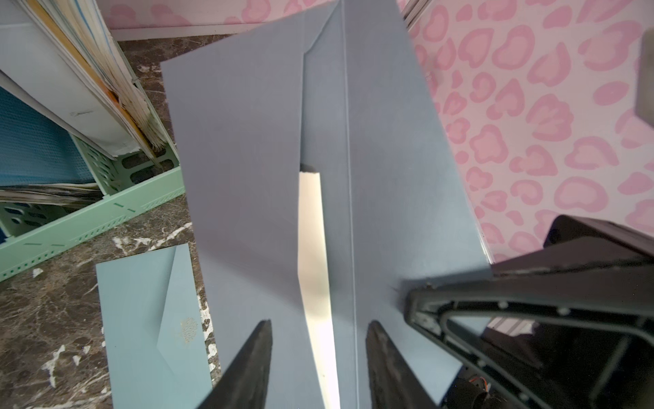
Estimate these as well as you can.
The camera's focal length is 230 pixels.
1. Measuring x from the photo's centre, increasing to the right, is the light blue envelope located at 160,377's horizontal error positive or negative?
Negative
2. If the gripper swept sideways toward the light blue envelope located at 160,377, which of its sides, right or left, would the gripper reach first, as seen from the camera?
Right
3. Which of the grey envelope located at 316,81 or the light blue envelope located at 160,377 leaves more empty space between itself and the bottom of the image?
The grey envelope
